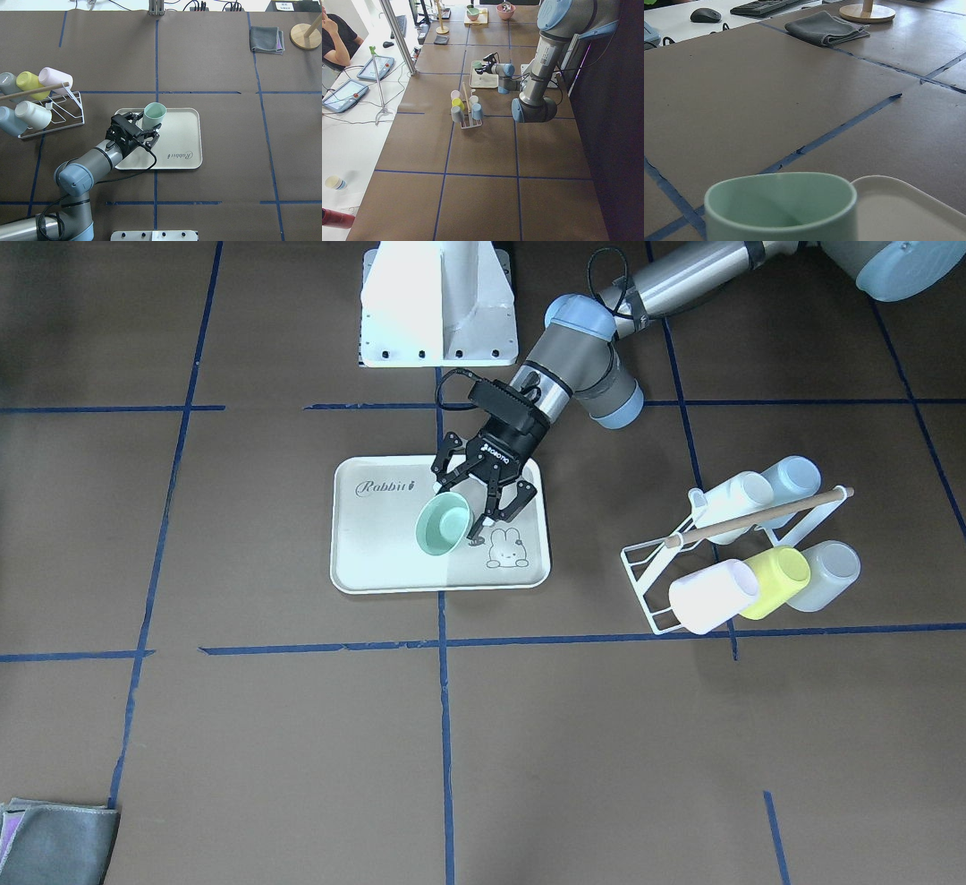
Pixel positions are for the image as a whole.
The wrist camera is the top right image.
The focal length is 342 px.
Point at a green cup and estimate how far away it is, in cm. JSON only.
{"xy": [781, 219], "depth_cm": 17.2}
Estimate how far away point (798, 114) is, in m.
0.423
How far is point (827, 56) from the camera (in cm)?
59.2
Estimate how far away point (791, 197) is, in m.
0.172
